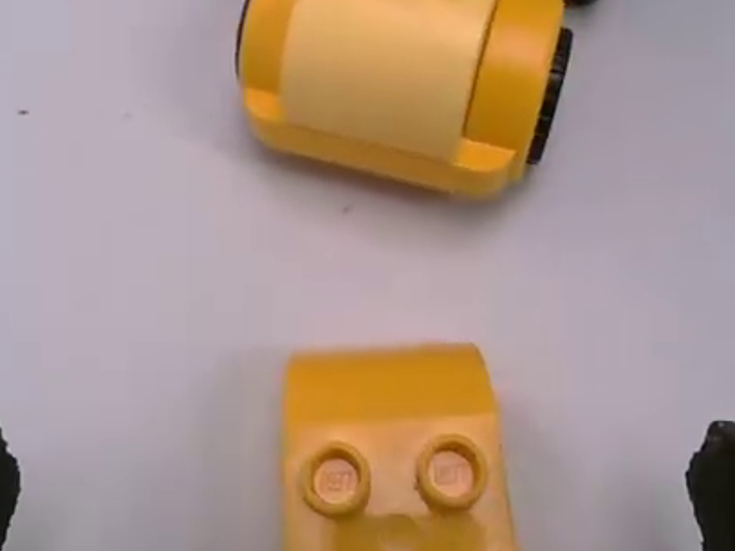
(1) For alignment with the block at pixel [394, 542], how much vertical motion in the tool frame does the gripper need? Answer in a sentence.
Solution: Offset is 0.9 centimeters down.
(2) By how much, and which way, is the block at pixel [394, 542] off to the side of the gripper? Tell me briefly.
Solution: About 0.6 centimeters right.
